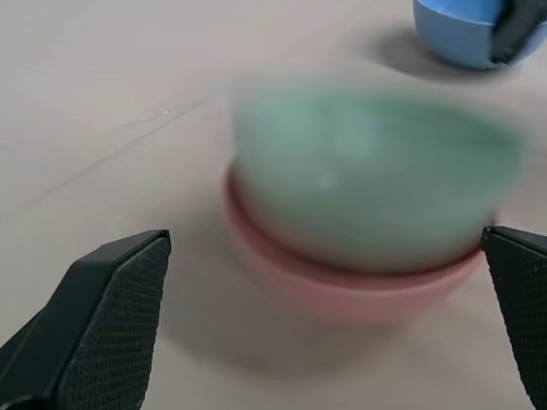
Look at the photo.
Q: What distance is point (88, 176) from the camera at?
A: about 0.334 meters
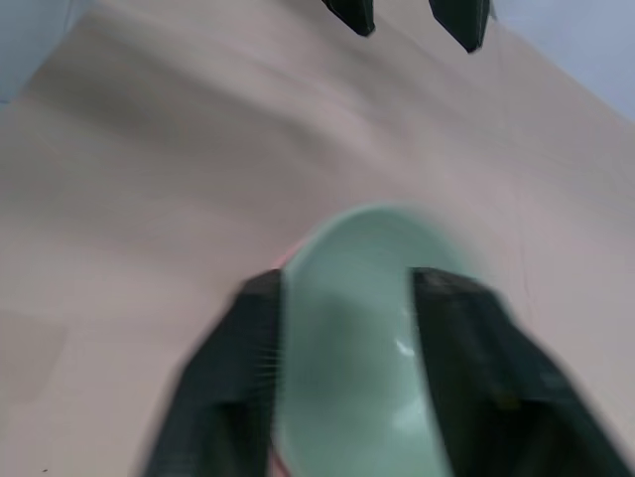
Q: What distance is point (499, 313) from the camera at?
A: about 0.069 meters
